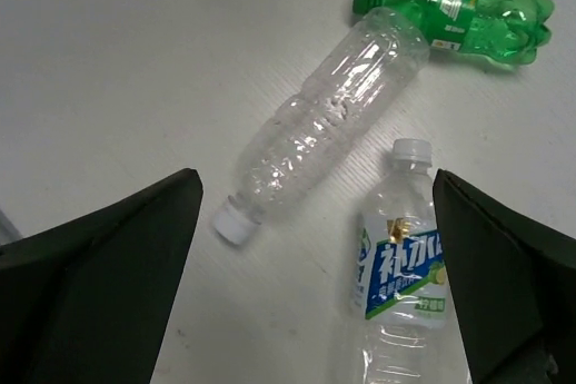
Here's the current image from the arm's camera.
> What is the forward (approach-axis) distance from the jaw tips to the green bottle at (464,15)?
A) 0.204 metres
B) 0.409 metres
A
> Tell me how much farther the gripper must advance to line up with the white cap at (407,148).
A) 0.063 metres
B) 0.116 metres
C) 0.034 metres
B
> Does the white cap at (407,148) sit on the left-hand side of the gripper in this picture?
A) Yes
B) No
B
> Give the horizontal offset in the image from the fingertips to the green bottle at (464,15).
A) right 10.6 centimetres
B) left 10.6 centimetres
A
